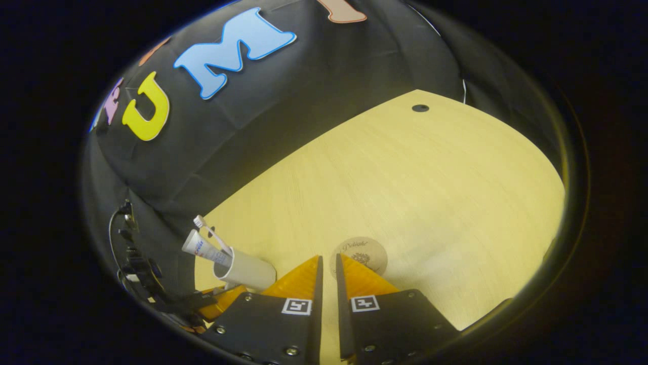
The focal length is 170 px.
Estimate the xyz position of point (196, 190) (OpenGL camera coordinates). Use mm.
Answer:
(-610, -24, -595)

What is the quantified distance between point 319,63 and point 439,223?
0.612 m

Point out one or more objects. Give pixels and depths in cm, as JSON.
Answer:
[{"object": "cup", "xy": [245, 271], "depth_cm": 22.0}, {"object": "coaster", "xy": [362, 253], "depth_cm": 23.3}]

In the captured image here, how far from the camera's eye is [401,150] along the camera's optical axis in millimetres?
341

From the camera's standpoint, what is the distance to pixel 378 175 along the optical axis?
0.329m

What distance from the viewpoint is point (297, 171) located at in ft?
1.628

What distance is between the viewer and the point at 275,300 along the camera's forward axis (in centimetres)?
6.5

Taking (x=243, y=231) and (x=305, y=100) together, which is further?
(x=305, y=100)

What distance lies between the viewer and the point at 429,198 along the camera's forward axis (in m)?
0.237

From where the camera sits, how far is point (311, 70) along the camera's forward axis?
0.419m

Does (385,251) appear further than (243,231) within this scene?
No

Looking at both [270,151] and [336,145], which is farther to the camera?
[270,151]

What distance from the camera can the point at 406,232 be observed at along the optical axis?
224 mm

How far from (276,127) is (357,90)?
346 mm

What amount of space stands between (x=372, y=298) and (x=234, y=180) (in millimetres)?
707

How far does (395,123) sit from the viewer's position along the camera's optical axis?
42.5 cm

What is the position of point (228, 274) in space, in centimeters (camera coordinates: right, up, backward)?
(-15.7, -16.1, -19.2)

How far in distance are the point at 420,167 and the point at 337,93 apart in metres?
0.430
